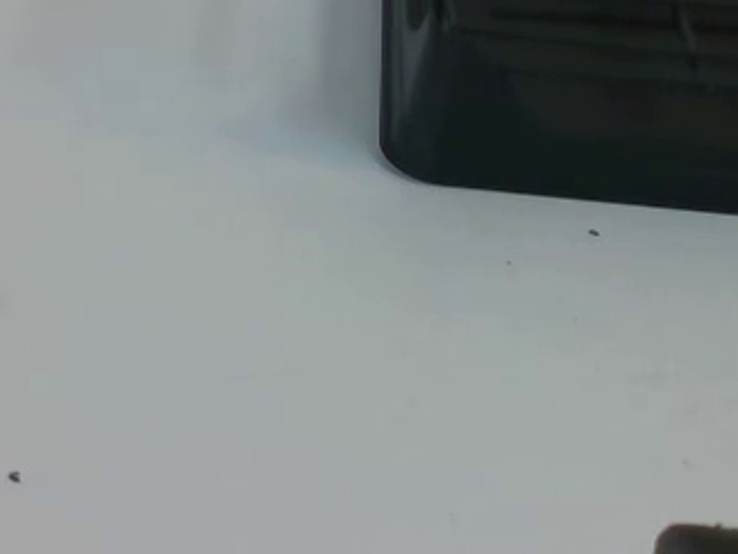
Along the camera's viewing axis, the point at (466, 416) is 326 millimeters out.
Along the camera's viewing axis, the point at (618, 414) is 330 millimeters out.
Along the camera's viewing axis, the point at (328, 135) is 405 millimeters out.
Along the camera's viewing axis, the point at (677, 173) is 383 millimeters out.
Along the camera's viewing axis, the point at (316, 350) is 339 millimeters out.
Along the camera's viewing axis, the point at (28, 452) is 309 millimeters out.
